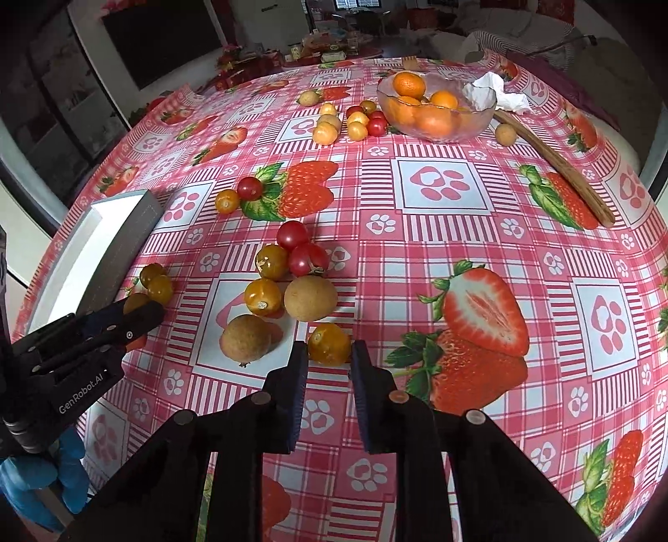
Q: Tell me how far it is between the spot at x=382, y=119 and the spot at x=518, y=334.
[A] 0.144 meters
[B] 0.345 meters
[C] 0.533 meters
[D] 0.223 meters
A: [D] 0.223 meters
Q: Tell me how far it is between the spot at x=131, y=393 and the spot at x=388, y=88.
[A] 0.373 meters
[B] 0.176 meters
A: [A] 0.373 meters
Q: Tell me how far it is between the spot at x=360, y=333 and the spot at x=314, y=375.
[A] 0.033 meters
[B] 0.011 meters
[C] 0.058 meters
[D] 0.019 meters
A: [A] 0.033 meters
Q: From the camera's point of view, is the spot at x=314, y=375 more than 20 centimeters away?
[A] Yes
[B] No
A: [B] No
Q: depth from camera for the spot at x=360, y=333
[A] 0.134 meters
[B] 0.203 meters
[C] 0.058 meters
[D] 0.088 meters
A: [A] 0.134 meters
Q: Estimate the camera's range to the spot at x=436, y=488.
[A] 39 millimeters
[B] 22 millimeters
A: [A] 39 millimeters
